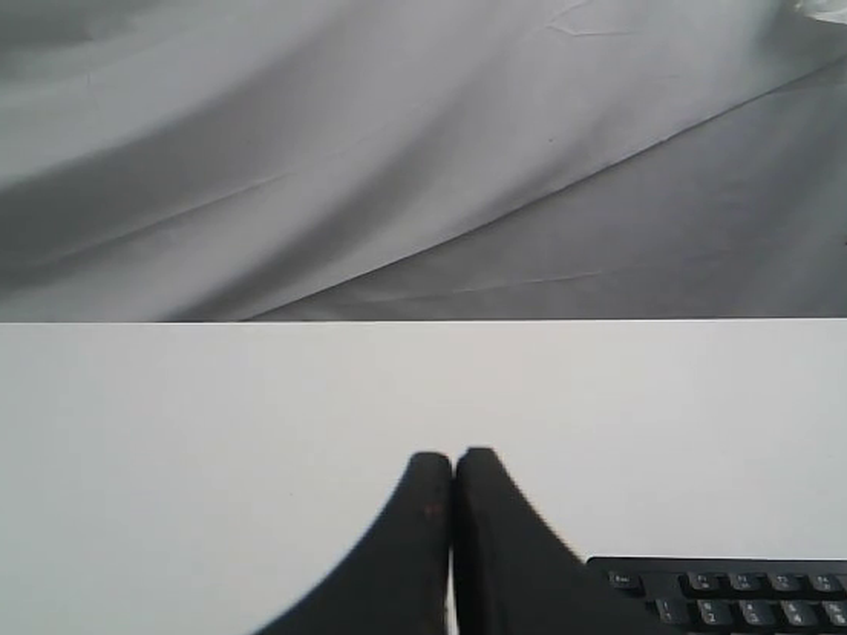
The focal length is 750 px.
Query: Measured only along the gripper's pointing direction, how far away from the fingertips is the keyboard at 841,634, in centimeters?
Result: 15.2cm along the approach axis.
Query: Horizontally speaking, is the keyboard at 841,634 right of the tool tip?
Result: yes
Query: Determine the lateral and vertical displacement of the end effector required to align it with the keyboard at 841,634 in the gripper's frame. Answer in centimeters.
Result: You'd move 16.3cm right and 15.6cm down.
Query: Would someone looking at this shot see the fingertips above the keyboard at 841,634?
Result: Yes.
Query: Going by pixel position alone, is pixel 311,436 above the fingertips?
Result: Yes.
